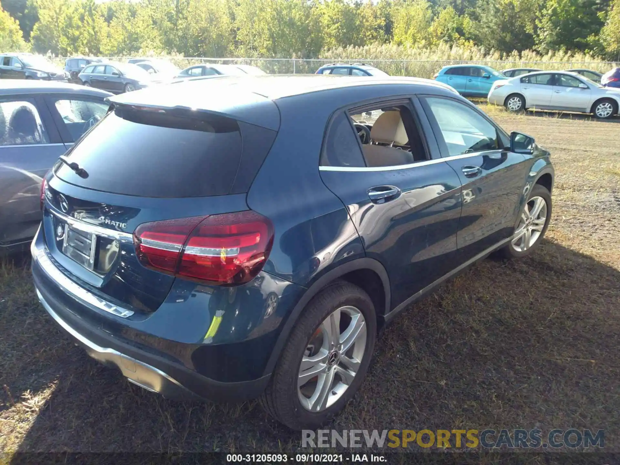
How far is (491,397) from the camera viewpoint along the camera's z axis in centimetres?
282

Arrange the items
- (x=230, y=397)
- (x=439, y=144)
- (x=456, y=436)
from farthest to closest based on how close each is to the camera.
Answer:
(x=439, y=144)
(x=456, y=436)
(x=230, y=397)

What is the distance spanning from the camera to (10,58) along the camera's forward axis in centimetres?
2277

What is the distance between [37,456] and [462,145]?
3.32 metres

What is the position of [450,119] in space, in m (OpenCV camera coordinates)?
(1.06, -0.85, 3.51)

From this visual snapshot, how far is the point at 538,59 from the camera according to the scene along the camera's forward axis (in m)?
32.6

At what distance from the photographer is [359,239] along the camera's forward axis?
2.43 metres

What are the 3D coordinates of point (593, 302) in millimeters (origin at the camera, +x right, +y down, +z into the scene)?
(2383, 591, 3904)

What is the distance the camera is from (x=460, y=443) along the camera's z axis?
2523 mm

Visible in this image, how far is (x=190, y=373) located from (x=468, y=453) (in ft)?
5.08

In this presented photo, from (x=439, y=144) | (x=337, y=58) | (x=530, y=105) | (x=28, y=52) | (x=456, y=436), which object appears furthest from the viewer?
(x=28, y=52)

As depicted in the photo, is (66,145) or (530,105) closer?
(66,145)

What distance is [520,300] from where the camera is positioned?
12.9 feet

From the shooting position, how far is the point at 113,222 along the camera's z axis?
2.09 m

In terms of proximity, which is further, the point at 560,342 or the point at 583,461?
the point at 560,342

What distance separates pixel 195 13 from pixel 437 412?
4960cm

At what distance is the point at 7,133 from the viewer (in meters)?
4.02

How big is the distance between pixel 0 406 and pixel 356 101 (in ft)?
8.83

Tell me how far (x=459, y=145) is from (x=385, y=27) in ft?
199

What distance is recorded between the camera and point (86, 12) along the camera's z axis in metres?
51.6

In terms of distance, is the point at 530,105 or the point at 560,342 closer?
the point at 560,342

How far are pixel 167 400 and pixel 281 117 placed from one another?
1759 mm

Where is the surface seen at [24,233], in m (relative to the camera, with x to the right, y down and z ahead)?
(-2.48, 0.01, 4.03)
